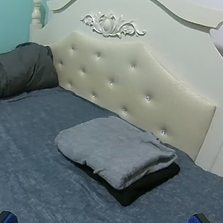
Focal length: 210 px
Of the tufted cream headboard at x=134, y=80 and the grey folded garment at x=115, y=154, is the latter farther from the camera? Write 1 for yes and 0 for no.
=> 0
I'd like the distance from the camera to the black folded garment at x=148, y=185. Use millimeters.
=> 509mm.
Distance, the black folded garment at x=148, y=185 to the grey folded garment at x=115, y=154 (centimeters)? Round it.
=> 12cm.
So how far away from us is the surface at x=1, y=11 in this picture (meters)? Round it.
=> 1.05m.
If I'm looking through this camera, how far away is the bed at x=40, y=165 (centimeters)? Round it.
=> 59cm.
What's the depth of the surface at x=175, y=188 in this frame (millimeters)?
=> 533mm.
